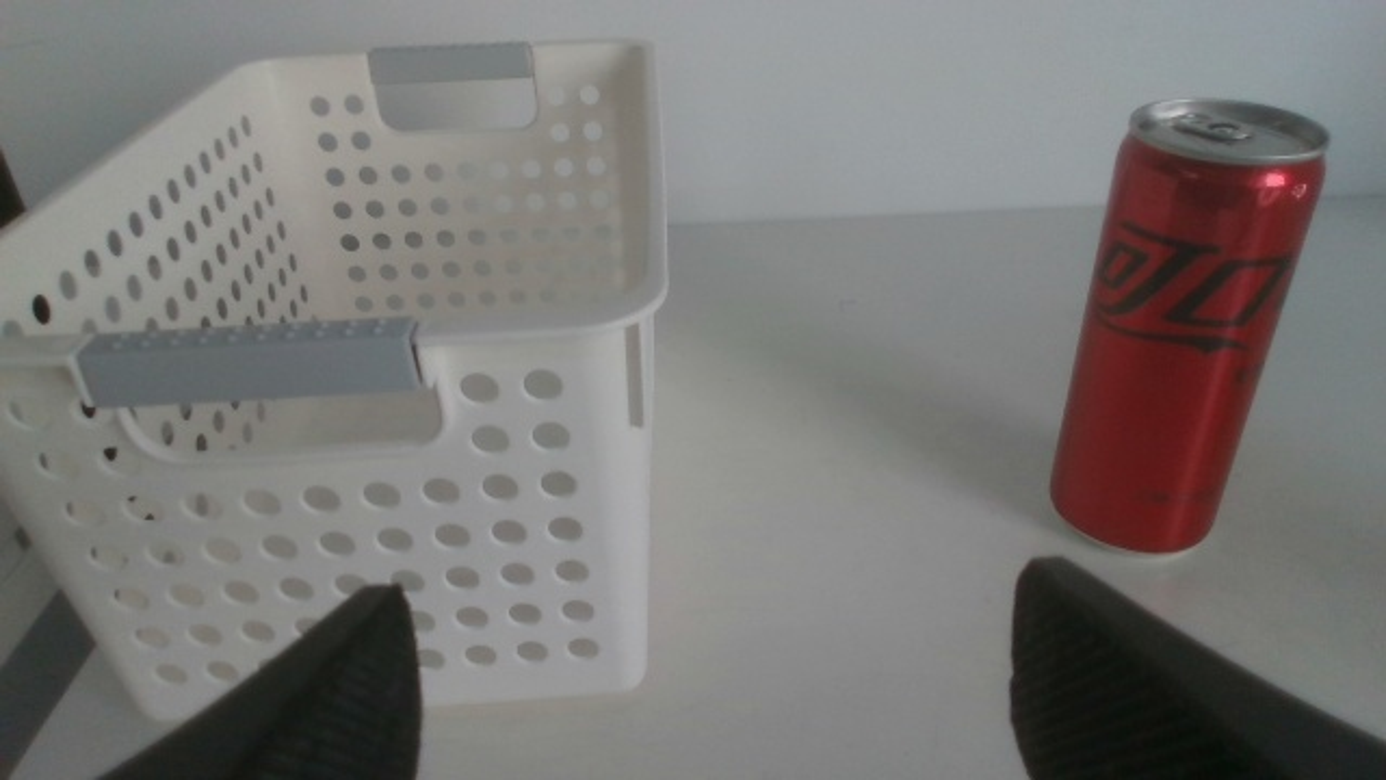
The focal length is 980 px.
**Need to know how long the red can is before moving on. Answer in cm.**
15

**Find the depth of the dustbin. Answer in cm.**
23

